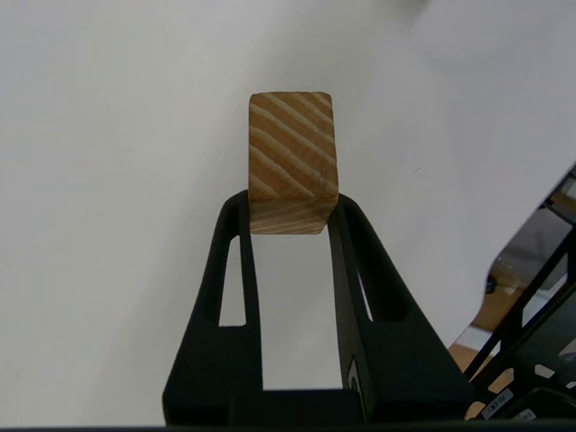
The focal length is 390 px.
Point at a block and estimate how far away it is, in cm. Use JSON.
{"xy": [291, 143], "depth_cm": 11.0}
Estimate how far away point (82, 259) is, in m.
0.32
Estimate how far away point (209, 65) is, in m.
0.26
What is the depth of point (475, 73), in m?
0.27
